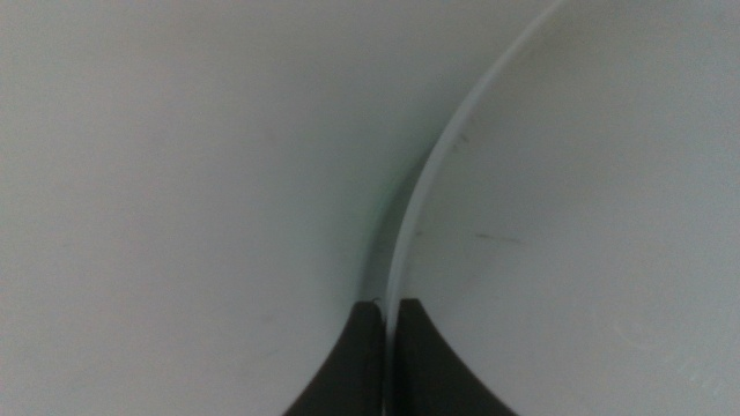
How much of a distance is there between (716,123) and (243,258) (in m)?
0.155

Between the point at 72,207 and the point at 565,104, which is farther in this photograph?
the point at 72,207

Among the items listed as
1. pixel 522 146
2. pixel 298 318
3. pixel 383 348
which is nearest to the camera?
pixel 383 348

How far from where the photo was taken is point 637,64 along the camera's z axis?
137mm

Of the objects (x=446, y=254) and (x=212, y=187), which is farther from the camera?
(x=212, y=187)

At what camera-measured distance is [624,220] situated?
0.476ft

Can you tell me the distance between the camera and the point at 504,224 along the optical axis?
0.141 meters

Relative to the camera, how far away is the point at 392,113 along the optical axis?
0.210m

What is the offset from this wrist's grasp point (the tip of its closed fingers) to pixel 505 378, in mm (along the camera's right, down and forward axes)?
(35, 18, 30)

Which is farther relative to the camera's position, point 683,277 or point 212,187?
point 212,187

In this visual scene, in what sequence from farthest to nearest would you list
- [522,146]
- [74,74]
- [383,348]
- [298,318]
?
[298,318] > [74,74] > [522,146] > [383,348]

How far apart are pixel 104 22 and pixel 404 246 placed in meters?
0.127

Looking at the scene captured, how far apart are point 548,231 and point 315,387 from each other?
8.6 centimetres

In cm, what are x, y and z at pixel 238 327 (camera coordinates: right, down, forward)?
(-4.8, 4.4, 19.2)

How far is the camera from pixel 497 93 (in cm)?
13.8

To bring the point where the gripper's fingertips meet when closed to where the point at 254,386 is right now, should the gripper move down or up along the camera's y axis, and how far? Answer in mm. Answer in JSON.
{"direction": "down", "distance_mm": 35}

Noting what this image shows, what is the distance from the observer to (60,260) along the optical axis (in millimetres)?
173

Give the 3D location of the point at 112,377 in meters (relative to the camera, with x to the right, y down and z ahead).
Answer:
(-0.087, 0.058, 0.179)

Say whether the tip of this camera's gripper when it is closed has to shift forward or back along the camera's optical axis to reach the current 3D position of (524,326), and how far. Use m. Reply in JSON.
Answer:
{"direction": "forward", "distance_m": 0.027}

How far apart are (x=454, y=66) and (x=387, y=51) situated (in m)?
0.030

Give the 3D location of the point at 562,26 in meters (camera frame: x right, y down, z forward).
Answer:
(0.051, -0.048, 0.138)

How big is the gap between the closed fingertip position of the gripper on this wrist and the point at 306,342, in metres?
0.089

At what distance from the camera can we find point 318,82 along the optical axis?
0.200 m

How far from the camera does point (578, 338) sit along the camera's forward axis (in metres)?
0.149

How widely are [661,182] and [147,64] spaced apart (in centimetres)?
16.6

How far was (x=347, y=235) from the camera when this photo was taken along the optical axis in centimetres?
20.5
